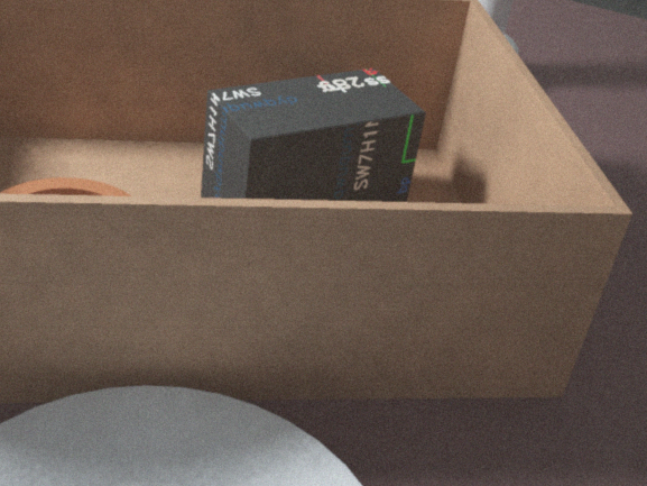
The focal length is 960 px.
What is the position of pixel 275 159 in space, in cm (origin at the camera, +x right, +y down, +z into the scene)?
(-2.8, -4.9, 56.1)

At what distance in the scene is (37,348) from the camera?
45.1cm

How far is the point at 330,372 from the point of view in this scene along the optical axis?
489 mm

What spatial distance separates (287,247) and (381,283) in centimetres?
5.2

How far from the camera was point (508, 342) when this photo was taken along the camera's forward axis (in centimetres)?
49.6

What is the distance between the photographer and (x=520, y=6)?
998mm

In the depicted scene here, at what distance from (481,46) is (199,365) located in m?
0.30

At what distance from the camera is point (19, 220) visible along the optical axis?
40.7 cm

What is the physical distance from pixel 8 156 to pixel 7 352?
9.12 inches

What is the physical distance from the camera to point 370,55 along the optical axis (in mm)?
670

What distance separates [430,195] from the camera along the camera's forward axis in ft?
2.20

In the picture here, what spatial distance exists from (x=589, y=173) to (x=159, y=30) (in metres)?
0.30

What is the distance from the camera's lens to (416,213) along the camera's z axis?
17.25 inches

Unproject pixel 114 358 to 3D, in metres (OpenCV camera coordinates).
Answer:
(-0.101, 0.056, 0.462)
